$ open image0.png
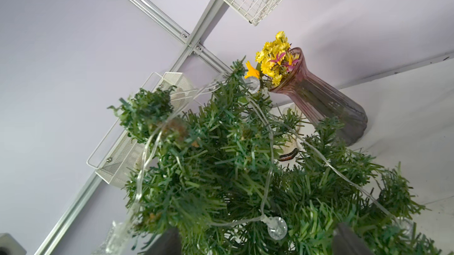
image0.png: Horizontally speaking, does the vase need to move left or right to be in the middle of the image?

left

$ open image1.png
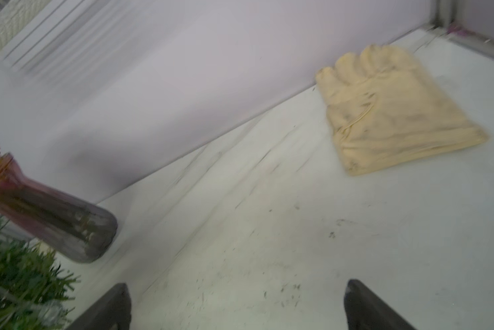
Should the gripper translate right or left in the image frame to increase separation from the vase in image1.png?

right

